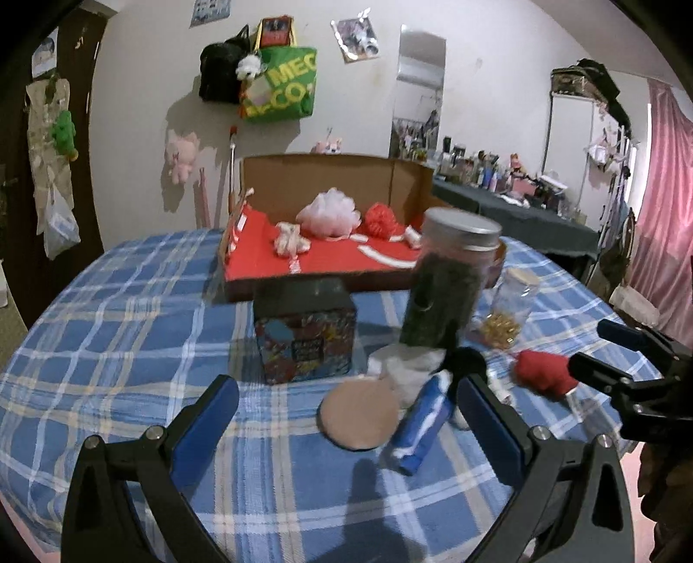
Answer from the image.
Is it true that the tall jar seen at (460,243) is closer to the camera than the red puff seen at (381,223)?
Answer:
yes
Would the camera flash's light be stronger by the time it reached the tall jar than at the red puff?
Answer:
yes
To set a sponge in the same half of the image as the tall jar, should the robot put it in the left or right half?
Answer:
right
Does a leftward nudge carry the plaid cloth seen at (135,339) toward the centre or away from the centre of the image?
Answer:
away from the centre
